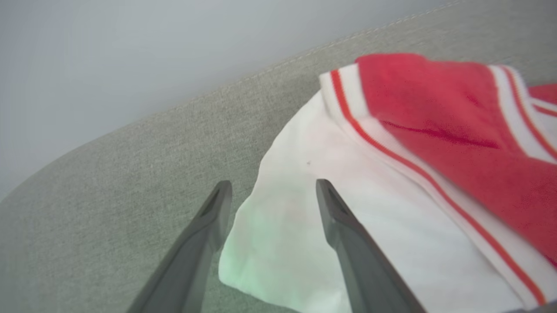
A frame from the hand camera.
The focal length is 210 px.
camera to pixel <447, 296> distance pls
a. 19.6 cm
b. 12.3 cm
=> b. 12.3 cm
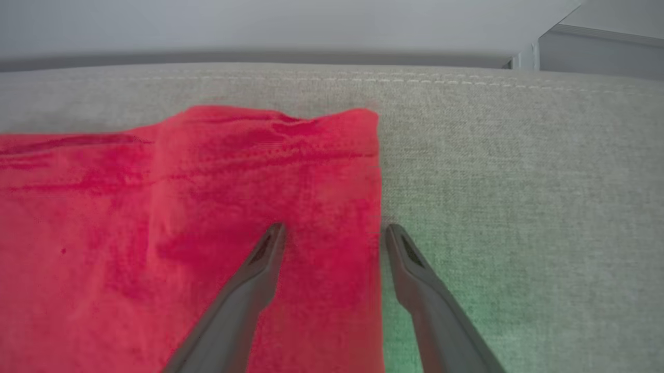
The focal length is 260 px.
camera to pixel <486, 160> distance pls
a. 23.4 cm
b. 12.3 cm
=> b. 12.3 cm
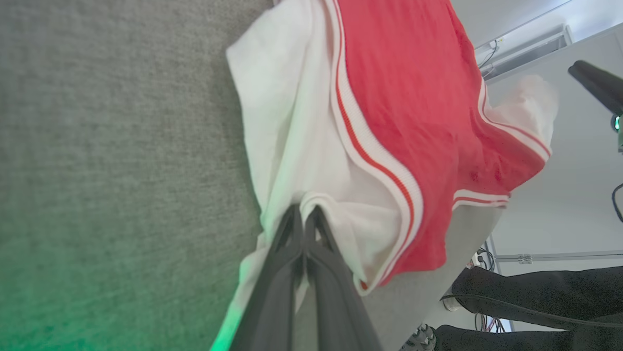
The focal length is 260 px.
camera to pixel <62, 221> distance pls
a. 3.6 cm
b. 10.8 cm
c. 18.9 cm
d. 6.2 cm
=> d. 6.2 cm
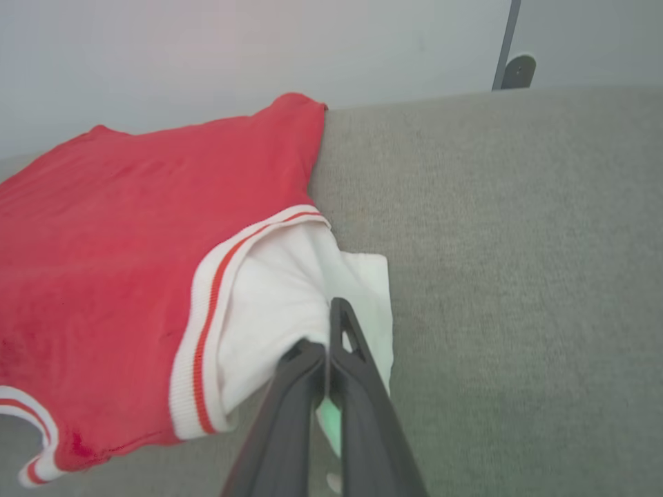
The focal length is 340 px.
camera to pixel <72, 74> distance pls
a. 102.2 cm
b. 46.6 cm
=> b. 46.6 cm
